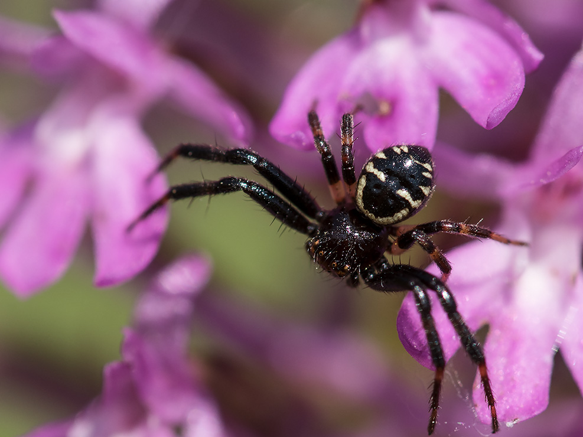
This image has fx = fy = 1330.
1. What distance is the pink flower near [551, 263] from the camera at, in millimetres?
39
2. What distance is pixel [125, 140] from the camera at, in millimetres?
42
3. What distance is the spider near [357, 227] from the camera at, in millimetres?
44
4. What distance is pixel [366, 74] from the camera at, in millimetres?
38
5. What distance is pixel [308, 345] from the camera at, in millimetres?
47
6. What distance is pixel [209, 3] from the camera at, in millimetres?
50
